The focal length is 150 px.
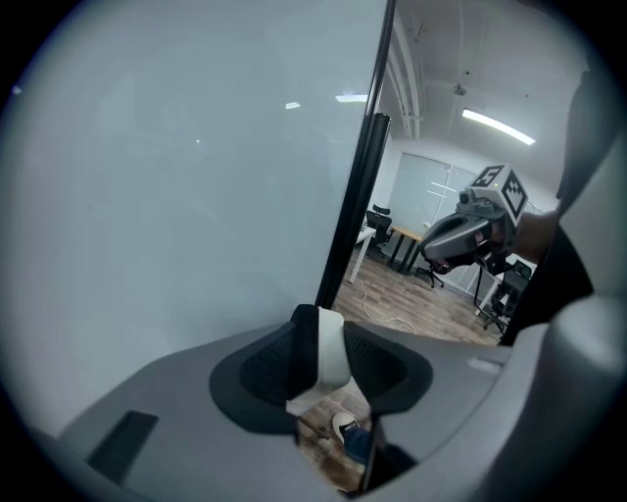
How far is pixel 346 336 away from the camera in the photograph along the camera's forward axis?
94 millimetres

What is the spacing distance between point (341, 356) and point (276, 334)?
0.157ft

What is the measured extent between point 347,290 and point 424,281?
6.074 ft

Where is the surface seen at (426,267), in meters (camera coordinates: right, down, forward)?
(2.361, 0.357, 2.686)

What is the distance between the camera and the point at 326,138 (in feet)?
0.268

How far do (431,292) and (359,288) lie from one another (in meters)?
1.504

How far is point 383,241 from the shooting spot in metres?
2.730

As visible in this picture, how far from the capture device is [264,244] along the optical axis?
78 mm

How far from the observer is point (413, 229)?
273.3cm

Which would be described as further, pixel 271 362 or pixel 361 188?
pixel 361 188

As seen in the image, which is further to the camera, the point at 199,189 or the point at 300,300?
the point at 300,300

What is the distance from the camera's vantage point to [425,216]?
2583mm

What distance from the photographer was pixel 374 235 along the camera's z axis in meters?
2.745

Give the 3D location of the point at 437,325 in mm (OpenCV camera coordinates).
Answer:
(1608, 982, 1492)

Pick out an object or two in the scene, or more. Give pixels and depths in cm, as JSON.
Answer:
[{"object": "white eraser", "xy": [331, 351], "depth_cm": 9.0}]

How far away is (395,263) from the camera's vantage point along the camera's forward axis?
2885 mm

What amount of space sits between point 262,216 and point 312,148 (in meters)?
0.049

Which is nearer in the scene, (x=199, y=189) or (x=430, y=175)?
(x=199, y=189)
